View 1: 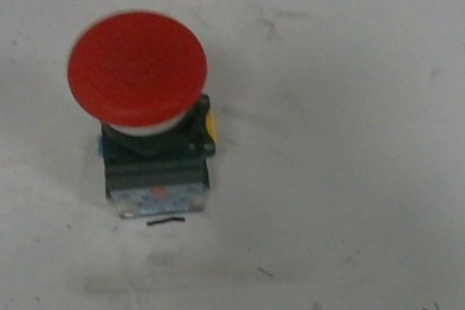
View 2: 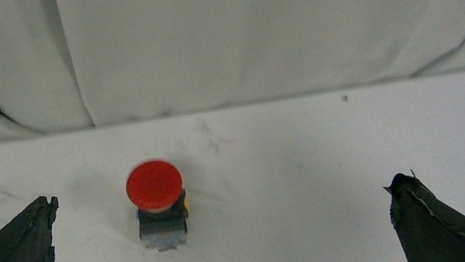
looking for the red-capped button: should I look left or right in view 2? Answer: left
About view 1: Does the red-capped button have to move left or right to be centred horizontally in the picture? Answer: right
